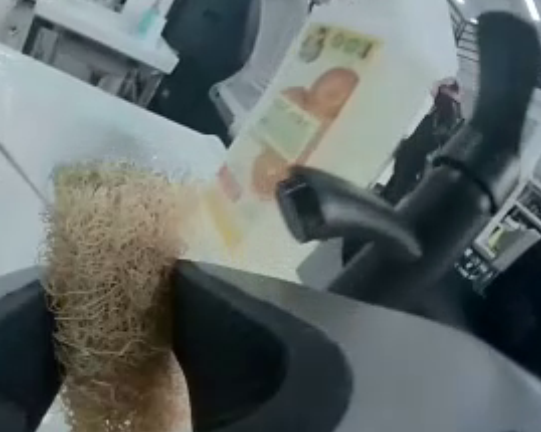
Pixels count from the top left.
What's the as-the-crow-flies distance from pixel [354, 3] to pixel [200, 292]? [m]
Estimated: 0.221 meters.
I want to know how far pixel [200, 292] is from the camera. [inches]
Estimated at 3.8 inches.
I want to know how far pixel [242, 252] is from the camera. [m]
Roughly 0.229 meters from the viewpoint.
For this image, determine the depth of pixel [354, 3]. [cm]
Depth: 20.1 centimeters.
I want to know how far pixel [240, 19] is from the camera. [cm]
Somewhere near 117.3 centimeters.
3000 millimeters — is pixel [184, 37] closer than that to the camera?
yes
